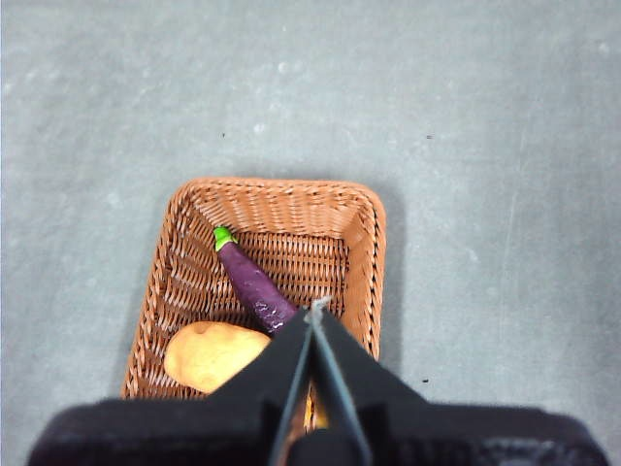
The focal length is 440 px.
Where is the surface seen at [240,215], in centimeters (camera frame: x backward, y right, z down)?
(-41.1, -7.4, -1.6)

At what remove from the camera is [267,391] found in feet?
0.264

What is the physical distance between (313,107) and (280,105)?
37 millimetres

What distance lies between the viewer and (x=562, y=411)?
360mm

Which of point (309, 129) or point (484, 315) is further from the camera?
point (309, 129)

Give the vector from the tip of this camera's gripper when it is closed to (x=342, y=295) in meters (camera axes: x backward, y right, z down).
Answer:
(-0.268, 0.022, 0.033)

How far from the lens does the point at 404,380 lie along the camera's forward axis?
0.380 m

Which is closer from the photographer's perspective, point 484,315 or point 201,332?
point 201,332

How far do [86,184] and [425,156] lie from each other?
0.362m

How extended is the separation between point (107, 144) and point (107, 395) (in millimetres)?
267

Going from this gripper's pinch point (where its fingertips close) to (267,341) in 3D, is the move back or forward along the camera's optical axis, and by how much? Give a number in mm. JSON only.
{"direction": "forward", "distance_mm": 205}

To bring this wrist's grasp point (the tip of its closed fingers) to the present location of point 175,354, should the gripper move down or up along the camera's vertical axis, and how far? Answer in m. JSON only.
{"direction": "down", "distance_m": 0.069}

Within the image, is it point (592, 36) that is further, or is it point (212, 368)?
point (592, 36)

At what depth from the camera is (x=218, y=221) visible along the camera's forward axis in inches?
16.45

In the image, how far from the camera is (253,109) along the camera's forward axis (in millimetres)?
491

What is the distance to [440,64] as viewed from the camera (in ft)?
1.601

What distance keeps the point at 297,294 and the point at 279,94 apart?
9.18 inches

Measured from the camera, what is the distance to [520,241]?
411mm

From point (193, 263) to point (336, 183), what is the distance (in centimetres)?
14.7

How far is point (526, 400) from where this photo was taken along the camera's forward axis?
1.198ft

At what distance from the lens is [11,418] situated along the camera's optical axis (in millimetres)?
397

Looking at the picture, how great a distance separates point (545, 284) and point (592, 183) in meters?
0.114

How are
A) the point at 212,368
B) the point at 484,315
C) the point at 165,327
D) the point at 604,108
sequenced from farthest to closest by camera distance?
the point at 604,108 → the point at 484,315 → the point at 165,327 → the point at 212,368

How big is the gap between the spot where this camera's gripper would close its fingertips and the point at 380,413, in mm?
75

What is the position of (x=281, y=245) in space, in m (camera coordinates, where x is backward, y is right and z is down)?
(-0.425, -0.035, 0.013)

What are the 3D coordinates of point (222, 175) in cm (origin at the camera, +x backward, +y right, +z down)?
(-46.5, -10.2, -6.0)

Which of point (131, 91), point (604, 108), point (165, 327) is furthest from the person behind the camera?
point (131, 91)
